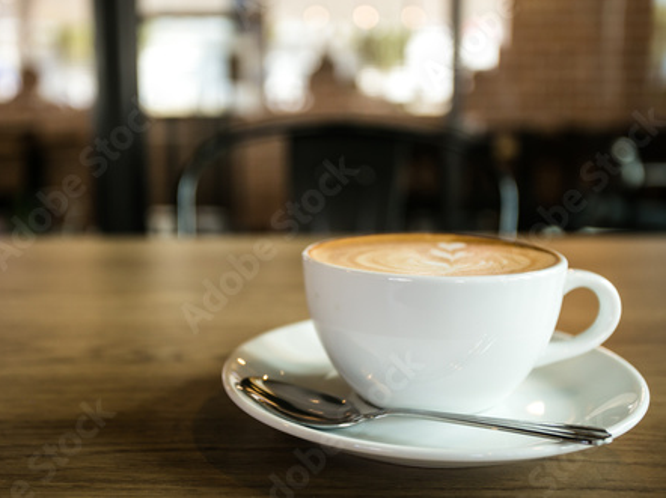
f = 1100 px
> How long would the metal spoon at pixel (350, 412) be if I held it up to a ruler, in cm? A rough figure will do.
Roughly 14cm
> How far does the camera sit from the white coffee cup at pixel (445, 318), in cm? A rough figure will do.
Roughly 42cm
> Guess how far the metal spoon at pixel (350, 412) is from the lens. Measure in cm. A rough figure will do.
Roughly 42cm
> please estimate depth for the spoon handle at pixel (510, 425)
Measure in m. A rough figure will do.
Roughly 0.41m
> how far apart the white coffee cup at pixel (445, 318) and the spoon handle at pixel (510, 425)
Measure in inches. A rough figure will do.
Roughly 2in
